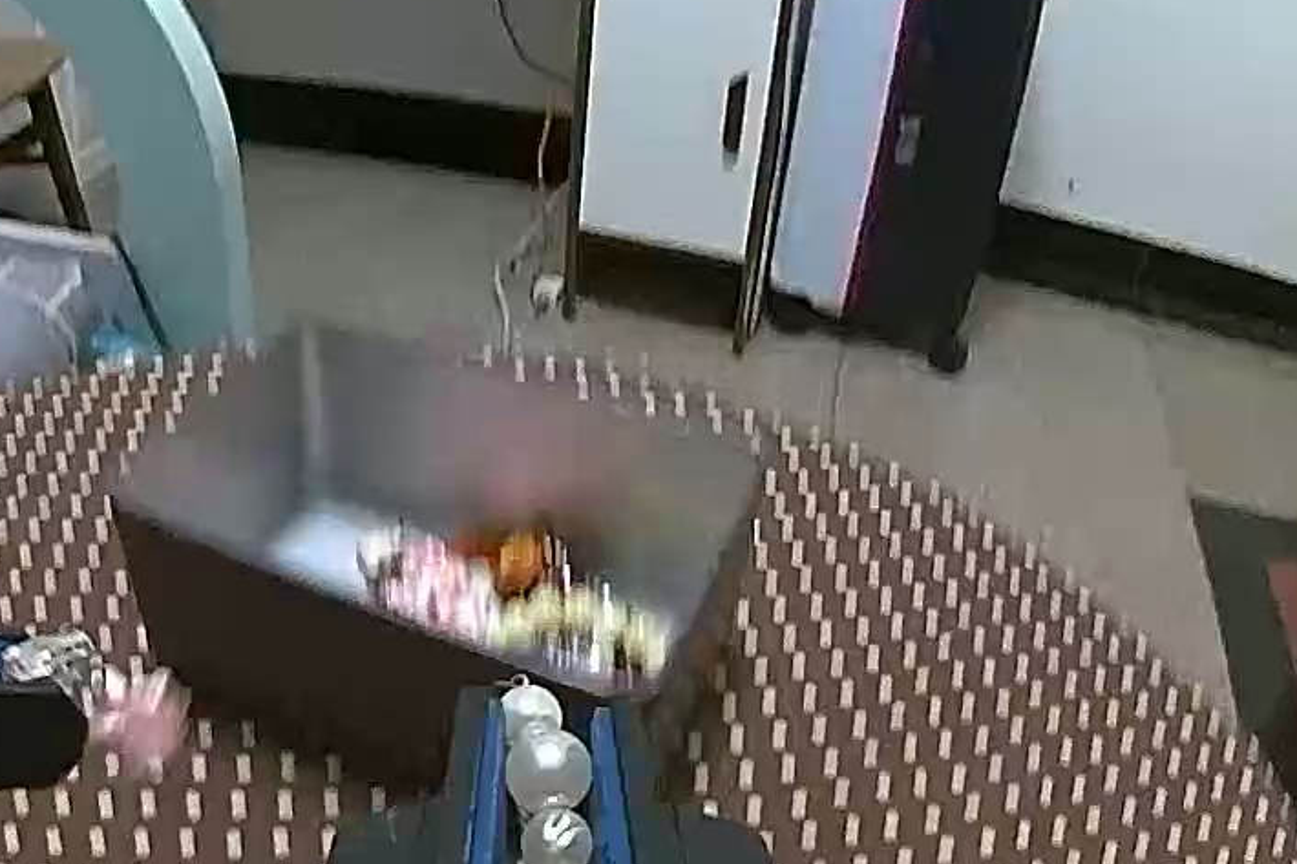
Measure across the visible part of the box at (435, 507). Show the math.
Physical size ≈ 11.3 cm
Edge pixels: (359, 766), (478, 365)
Size in pixels = √((478 − 359)² + (766 − 365)²) = 418 px
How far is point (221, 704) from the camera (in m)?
0.29
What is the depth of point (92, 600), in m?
0.32
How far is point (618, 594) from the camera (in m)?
0.33
